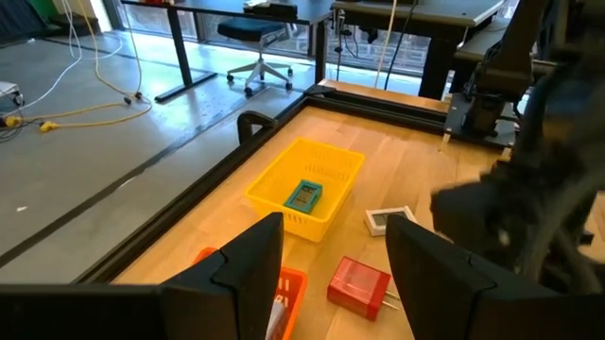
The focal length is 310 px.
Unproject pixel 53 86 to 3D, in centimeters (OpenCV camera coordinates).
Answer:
(-238.5, -82.3, 286.4)

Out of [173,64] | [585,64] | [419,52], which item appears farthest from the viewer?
[173,64]

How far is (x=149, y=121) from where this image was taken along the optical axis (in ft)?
7.782

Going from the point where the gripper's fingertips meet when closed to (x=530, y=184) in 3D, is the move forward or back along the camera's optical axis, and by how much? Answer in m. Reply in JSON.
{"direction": "forward", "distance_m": 0.104}

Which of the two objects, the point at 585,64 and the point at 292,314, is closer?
the point at 585,64

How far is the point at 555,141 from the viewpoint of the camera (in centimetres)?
18.0

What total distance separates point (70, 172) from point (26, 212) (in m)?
0.345

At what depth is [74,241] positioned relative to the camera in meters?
1.438

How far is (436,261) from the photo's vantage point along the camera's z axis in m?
0.072

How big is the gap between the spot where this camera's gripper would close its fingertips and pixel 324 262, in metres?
0.275

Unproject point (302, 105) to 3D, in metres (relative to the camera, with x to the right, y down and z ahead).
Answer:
(-0.007, -0.154, 0.694)

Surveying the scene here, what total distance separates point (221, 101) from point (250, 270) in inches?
109.57

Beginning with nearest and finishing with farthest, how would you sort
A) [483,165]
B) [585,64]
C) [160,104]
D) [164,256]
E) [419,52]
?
[585,64], [164,256], [483,165], [160,104], [419,52]

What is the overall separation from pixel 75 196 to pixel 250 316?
6.752 feet

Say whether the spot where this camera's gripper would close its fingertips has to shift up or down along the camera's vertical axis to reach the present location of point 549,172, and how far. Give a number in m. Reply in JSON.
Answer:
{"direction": "up", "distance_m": 0.020}

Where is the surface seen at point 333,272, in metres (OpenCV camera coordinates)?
(0.033, 0.117, 0.359)

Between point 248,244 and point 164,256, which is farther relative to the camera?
point 164,256

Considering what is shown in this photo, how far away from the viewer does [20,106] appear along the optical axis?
249.6 centimetres

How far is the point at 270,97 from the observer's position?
2751 mm

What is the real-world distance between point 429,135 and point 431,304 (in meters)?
0.593

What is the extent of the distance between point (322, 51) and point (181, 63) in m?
1.414

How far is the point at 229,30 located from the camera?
2604 millimetres

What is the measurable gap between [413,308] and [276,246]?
0.137 feet

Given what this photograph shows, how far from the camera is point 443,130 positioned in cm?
60.4

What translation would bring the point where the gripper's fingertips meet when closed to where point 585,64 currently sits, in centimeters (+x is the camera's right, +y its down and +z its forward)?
(15.4, -8.3, 6.8)

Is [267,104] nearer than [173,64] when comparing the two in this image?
Yes

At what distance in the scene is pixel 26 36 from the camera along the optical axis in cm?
365.9
